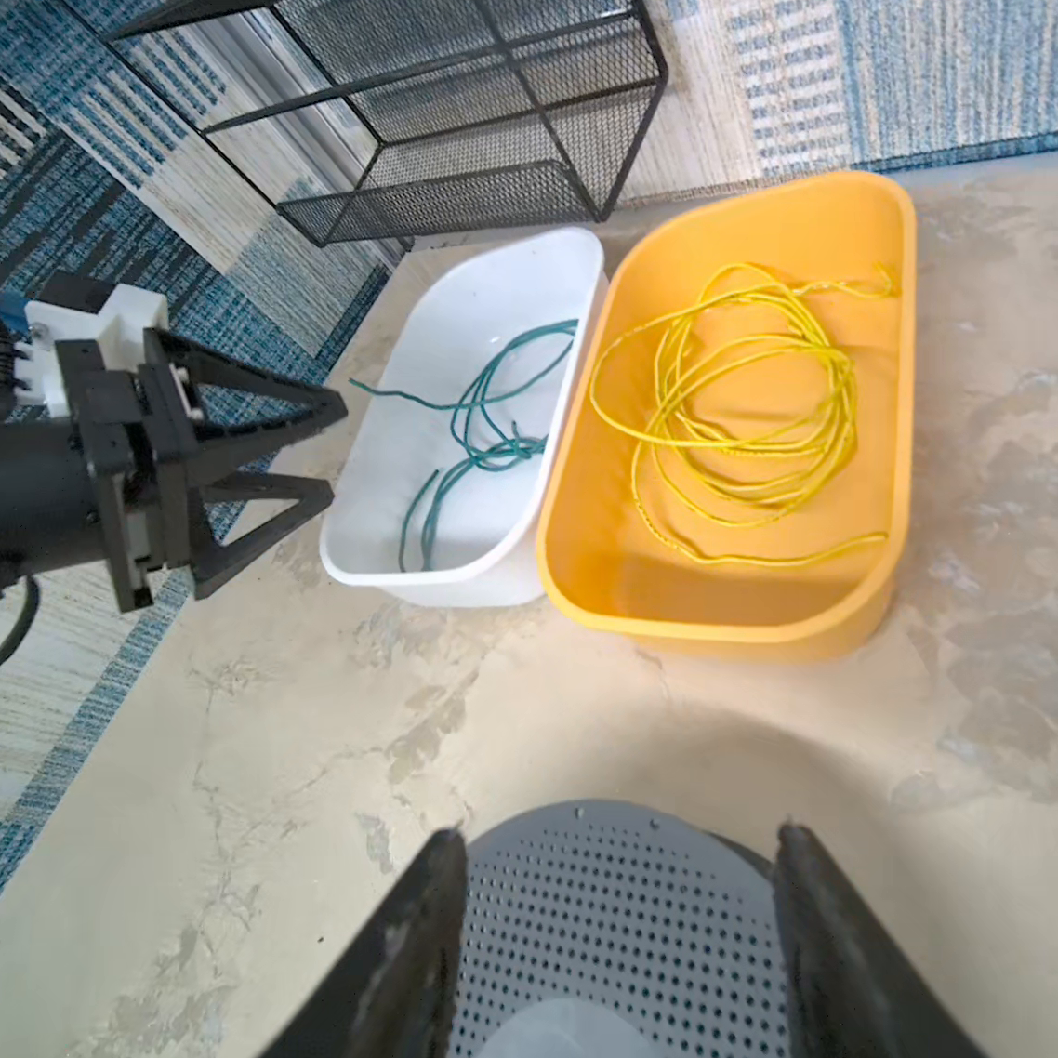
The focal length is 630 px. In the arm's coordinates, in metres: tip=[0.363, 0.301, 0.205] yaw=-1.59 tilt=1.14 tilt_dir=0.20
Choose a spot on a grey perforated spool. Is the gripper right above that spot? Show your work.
Grey perforated spool: pixel (621, 914)
Spot straight below the gripper: (832, 943)
Offset right in the picture: about -0.054 m
Offset up in the picture: about 0.006 m
Picture right, in the arm's axes = (cos(yaw), sin(yaw)) = (cos(-1.59), sin(-1.59)) = (-0.019, -1.000)
Picture up, in the arm's axes = (-sin(yaw), cos(yaw)) = (1.000, -0.019)
Move = offset right * picture right + offset up * picture up = -0.054 * (-0.019, -1.000) + 0.006 * (1.000, -0.019) = (0.007, 0.054) m
Target = tip + move = (0.363, 0.301) + (0.007, 0.054) = (0.370, 0.355) m
Length of the move = sqrt(0.007^2 + 0.054^2) = 0.054 m
Lined up (within 0.02 m)? 0.054 >= 0.02, so no
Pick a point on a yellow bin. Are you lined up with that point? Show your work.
Yellow bin: pixel (826, 229)
Spot straight below the gripper: (832, 943)
Offset right in the picture: about 0.069 m
Offset up in the picture: about 0.309 m
Picture right, in the arm's axes = (cos(yaw), sin(yaw)) = (cos(-1.59), sin(-1.59)) = (-0.019, -1.000)
Picture up, in the arm's axes = (-sin(yaw), cos(yaw)) = (1.000, -0.019)
Move = offset right * picture right + offset up * picture up = 0.069 * (-0.019, -1.000) + 0.309 * (1.000, -0.019) = (0.308, -0.075) m
Target = tip + move = (0.363, 0.301) + (0.308, -0.075) = (0.671, 0.226) m
Length of the move = sqrt(0.308^2 + (-0.075)^2) = 0.317 m
Lined up (within 0.02 m)? 0.317 >= 0.02, so no
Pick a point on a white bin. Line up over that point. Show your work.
White bin: pixel (534, 283)
Spot straight below the gripper: (832, 943)
Offset right in the picture: about -0.126 m
Offset up in the picture: about 0.382 m
Picture right, in the arm's axes = (cos(yaw), sin(yaw)) = (cos(-1.59), sin(-1.59)) = (-0.019, -1.000)
Picture up, in the arm's axes = (-sin(yaw), cos(yaw)) = (1.000, -0.019)
Move = offset right * picture right + offset up * picture up = -0.126 * (-0.019, -1.000) + 0.382 * (1.000, -0.019) = (0.384, 0.119) m
Target = tip + move = (0.363, 0.301) + (0.384, 0.119) = (0.747, 0.420) m
Length of the move = sqrt(0.384^2 + 0.119^2) = 0.402 m
Lined up before the move (within 0.02 m)? 0.402 >= 0.02, so no
